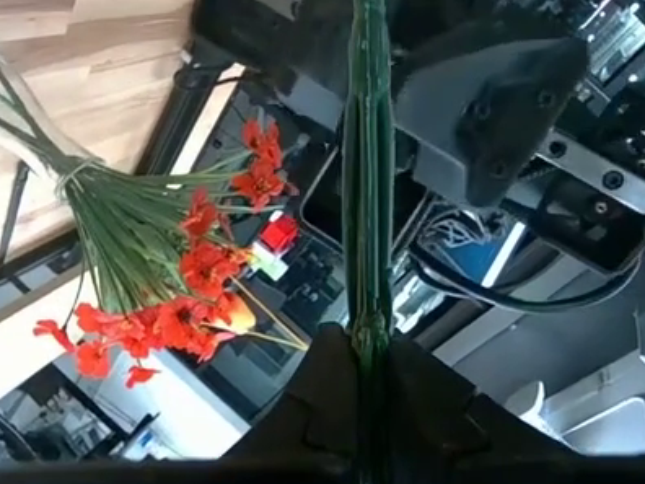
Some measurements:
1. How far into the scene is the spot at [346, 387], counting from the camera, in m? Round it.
The spot at [346, 387] sits about 0.08 m away.
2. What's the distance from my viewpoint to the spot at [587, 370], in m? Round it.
Looks like 3.58 m.
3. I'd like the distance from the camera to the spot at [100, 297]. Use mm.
Looks like 396 mm.
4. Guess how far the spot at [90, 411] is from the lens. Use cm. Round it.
The depth is 373 cm.
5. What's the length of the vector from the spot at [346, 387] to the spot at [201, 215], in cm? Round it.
About 32 cm, straight-line.
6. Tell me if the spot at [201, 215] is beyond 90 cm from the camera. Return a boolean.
False
